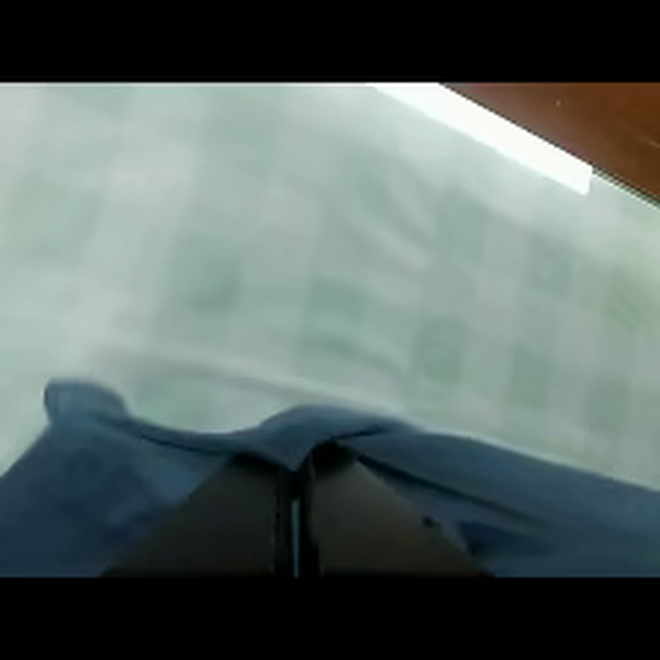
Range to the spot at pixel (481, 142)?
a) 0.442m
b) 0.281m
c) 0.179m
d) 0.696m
a)
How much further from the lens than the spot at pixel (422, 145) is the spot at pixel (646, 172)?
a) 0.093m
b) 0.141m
a)
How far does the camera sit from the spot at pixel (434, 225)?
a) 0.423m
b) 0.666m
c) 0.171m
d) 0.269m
a)
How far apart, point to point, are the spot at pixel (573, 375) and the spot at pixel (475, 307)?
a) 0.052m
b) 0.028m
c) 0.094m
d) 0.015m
c)
